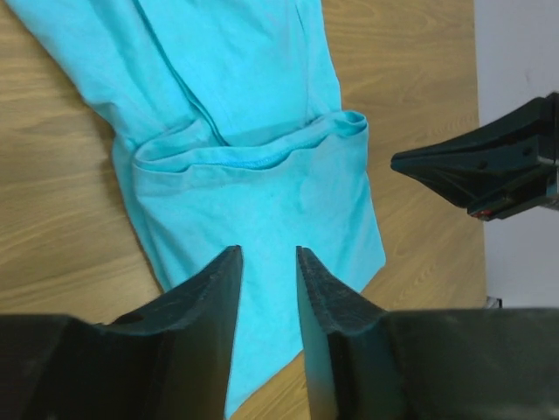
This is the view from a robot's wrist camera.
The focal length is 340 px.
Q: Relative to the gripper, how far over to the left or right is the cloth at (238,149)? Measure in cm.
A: 2.6 cm left, approximately.
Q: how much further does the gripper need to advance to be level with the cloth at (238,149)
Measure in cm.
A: Still 11.5 cm.
